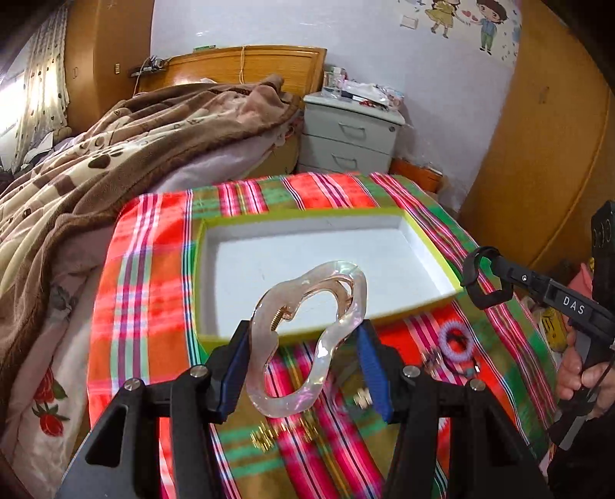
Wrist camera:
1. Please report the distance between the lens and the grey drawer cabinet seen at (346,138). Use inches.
Looking through the camera, the grey drawer cabinet seen at (346,138) is about 33.0in away.
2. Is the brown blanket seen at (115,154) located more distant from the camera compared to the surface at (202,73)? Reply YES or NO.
NO
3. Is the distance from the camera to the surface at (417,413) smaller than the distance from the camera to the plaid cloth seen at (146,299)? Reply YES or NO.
YES
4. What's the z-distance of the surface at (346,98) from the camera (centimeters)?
From the viewpoint of this photo, the surface at (346,98) is 83.5cm away.
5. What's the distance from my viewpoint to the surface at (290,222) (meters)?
From where the picture was taken, the surface at (290,222) is about 0.289m away.
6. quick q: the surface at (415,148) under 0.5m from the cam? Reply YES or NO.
NO
